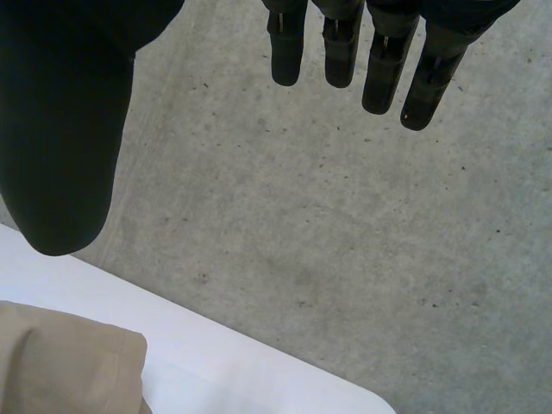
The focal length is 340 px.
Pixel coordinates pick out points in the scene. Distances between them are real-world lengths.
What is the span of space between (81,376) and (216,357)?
0.34 meters

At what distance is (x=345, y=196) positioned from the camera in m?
0.64

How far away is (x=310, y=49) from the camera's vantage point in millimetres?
625

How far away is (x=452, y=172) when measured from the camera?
2.036 ft

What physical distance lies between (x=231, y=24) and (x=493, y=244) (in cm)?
63.8

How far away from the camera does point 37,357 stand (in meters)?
0.25

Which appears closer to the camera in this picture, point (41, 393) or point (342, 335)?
point (41, 393)

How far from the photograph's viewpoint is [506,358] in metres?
0.64

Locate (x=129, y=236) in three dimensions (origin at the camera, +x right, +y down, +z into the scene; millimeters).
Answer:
(-292, 66, 691)

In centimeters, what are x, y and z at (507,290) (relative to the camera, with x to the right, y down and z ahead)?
(43.9, 16.1, 62.9)

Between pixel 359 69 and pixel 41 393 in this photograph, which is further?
pixel 359 69

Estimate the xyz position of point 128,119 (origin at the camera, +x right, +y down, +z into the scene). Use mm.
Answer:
(-286, -168, 672)

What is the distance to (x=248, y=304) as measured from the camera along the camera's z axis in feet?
2.23

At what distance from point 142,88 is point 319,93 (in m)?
0.34

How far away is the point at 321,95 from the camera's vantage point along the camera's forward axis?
630mm

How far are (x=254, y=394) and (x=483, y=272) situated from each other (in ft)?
1.53

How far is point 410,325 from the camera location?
2.141 ft

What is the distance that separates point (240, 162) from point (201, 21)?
27.7 cm

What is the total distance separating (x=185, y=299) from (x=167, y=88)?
42.1 centimetres

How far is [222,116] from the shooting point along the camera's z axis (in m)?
0.65
